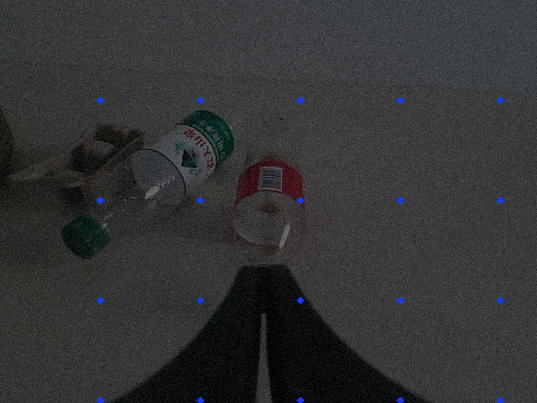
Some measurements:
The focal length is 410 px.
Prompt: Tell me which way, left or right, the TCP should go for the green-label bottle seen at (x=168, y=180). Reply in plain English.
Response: Left, no doubt.

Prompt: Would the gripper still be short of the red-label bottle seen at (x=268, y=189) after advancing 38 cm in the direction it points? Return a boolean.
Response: false

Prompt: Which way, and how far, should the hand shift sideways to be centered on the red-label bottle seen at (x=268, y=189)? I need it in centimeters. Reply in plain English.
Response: 0.4 cm to the right, approximately.

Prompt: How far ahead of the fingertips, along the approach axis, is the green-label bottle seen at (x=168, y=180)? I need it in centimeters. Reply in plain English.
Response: Still 24.6 cm.

